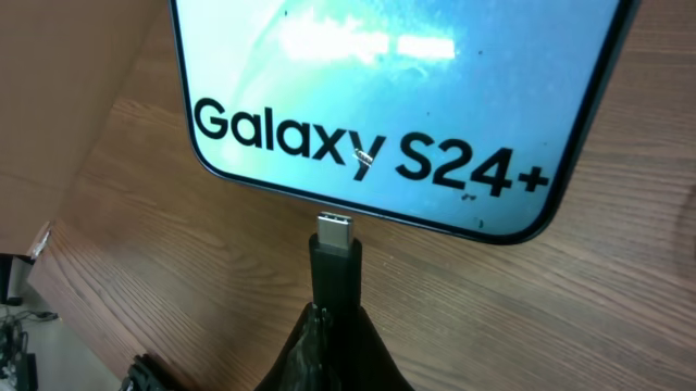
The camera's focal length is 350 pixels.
Camera-to-charger located at column 334, row 255 range?
Answer: Depth: 8 centimetres.
What is the distance between the camera and the surface at column 459, row 101?
Answer: Roughly 5 centimetres from the viewpoint.
Tell me how far into the scene the surface at column 238, row 142 sits, measured from the camera.
Answer: Approximately 7 centimetres.
